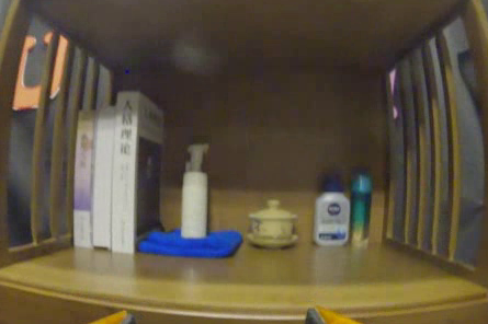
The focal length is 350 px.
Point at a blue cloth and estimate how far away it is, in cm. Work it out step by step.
Pixel: (163, 243)
Endpoints: (138, 244), (240, 244)
Apparent span = 240 − 138 = 102 px
Real span ≈ 16.1 cm
Distance from the camera = focal length × real span / apparent span = 350 × 16.1 / 102 = 55.2 cm
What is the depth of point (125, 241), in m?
0.539
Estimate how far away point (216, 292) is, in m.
0.324
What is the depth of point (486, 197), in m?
0.287
